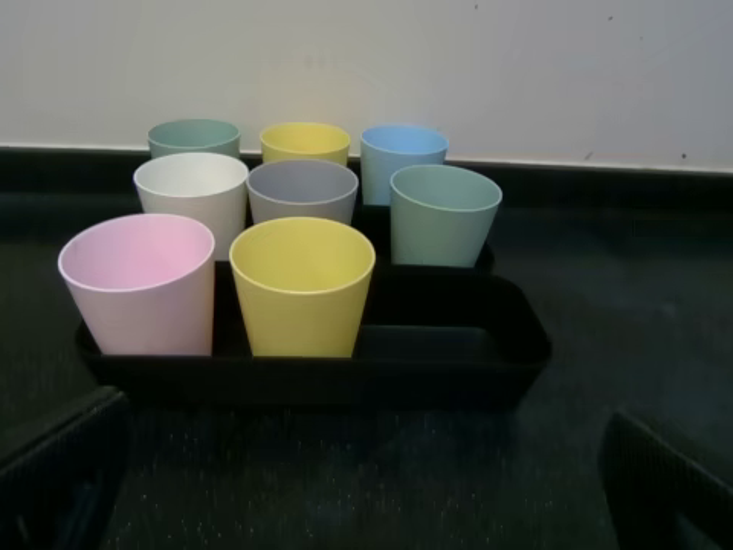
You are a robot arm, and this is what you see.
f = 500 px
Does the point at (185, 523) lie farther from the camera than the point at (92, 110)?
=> no
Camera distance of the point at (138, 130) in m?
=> 0.448 m
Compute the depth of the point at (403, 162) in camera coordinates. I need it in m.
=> 0.391 m
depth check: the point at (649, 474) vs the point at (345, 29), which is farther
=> the point at (345, 29)
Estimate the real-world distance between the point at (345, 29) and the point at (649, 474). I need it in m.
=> 0.423 m
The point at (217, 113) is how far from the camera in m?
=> 0.445 m
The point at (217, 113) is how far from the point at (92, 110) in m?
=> 0.114 m
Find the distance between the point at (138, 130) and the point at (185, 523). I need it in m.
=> 0.361 m
